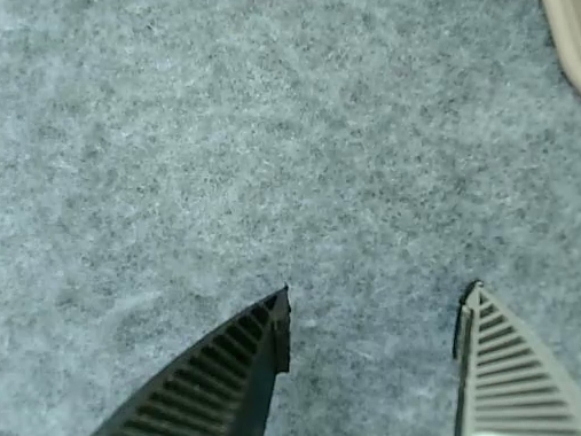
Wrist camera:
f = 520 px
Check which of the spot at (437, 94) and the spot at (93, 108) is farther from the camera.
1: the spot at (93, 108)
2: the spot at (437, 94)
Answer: 1
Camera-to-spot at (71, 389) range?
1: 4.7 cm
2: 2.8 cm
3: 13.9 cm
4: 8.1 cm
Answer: 3
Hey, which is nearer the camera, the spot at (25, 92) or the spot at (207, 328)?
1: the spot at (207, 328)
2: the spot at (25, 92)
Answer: 1
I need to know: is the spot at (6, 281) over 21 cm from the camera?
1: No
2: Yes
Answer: 1
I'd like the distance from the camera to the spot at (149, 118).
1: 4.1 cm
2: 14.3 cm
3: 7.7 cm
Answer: 2
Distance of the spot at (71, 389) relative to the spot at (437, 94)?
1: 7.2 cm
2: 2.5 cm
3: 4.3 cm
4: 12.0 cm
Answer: 4
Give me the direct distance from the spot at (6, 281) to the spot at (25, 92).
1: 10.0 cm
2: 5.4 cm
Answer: 2
